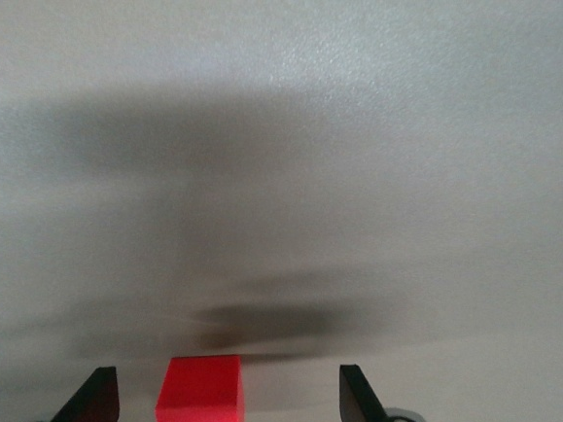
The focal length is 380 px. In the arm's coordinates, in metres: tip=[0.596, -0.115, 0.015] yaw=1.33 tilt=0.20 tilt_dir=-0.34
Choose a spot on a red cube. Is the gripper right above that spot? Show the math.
Red cube: at (198, 412)
Where the gripper would land: (232, 342)
Error right in the image ≈ -0.012 m
Error up in the image ≈ -0.012 m
Image right, in the arm's axes = (cos(yaw), sin(yaw)) = (cos(1.33), sin(1.33)) = (0.238, 0.971)
Image up, in the arm's axes = (-sin(yaw), cos(yaw)) = (-0.971, 0.238)
Move = error right × image right + error up × image up = -0.012 × (0.238, 0.971) + (-0.012) × (-0.971, 0.238) = (0.009, -0.015) m
New position = tip + move = (0.596, -0.115) + (0.009, -0.015) = (0.605, -0.130) m
Distance to move = √(0.009² + (-0.015)²) = 0.017 m
Lined up (within 0.02 m)? 0.017 < 0.02, so yes
